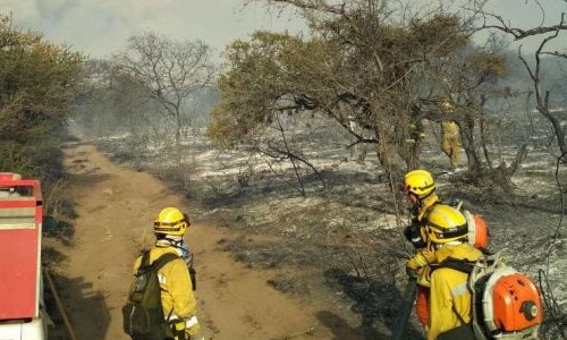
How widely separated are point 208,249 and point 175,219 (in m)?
8.23

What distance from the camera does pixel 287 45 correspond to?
1318cm

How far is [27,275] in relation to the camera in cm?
399

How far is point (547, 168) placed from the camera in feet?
58.2

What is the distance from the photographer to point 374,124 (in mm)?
9720

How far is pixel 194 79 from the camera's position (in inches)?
1556

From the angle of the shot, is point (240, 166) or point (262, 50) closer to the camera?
point (262, 50)

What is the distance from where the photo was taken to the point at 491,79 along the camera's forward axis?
16662 mm

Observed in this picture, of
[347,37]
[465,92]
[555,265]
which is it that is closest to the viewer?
[555,265]

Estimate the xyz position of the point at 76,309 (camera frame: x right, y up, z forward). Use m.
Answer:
(-3.65, -2.47, 8.51)

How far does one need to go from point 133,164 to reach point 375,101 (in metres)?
24.0

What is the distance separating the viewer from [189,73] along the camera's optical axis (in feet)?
129

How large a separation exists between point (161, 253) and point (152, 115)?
2188 inches

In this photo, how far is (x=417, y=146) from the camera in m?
12.0

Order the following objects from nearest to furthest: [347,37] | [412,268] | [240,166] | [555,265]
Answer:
[412,268] < [555,265] < [347,37] < [240,166]

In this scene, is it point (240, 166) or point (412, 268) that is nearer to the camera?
point (412, 268)

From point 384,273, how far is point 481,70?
8138mm

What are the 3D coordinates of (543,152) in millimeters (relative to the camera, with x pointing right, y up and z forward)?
(10978, 765, 21799)

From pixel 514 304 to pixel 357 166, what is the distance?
62.4 feet

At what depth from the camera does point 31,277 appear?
400 cm

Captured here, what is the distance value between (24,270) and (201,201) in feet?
46.4

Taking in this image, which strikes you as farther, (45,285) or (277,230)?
(277,230)

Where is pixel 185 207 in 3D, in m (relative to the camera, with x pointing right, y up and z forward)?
(-3.49, -1.35, 17.35)
